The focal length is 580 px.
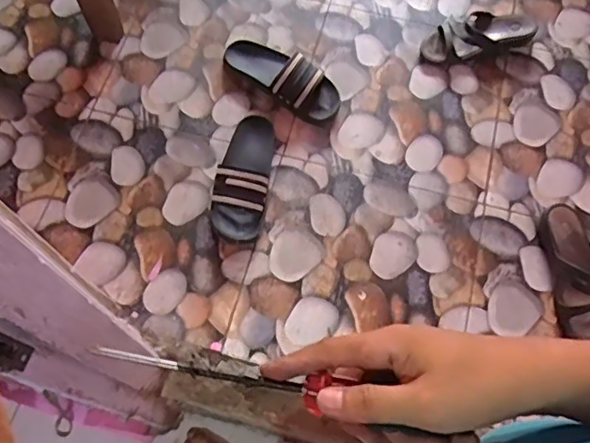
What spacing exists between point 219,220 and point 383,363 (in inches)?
28.87

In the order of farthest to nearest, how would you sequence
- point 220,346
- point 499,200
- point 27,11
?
point 27,11 → point 499,200 → point 220,346

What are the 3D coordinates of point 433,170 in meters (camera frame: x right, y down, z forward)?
(0.270, -0.099, 1.142)

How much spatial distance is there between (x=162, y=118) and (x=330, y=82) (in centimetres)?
34.7

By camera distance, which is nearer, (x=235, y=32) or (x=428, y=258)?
(x=428, y=258)

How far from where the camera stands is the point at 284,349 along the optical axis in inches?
39.80

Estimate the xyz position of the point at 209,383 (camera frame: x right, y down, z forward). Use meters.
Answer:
(-0.148, 0.279, 1.008)

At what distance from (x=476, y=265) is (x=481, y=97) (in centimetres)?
36.8

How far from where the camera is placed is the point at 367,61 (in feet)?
4.021

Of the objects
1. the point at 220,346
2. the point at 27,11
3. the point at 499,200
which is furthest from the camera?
the point at 27,11

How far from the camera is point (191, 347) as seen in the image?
3.295ft

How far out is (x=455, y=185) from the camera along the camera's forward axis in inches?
44.56

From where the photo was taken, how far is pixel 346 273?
105.6 centimetres

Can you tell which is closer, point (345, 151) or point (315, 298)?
point (315, 298)

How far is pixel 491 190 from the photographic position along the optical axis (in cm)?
111.6

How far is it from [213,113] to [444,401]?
36.99 inches

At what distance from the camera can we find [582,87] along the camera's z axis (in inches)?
47.55

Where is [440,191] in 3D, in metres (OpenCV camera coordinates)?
(0.281, -0.057, 1.128)

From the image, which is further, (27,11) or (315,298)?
(27,11)

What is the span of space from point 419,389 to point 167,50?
1.055 meters

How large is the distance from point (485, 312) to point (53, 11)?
1087 millimetres

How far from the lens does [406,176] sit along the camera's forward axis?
3.724ft

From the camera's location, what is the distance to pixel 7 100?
1.184 m
